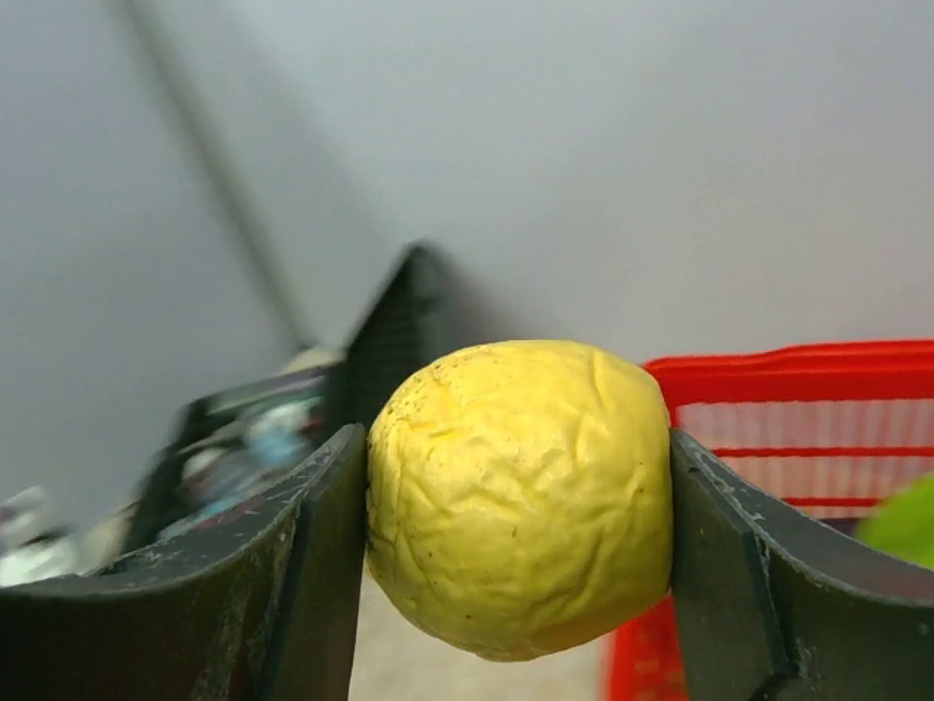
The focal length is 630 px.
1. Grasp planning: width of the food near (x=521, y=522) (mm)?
59 mm
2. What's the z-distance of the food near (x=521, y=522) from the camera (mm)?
110 mm
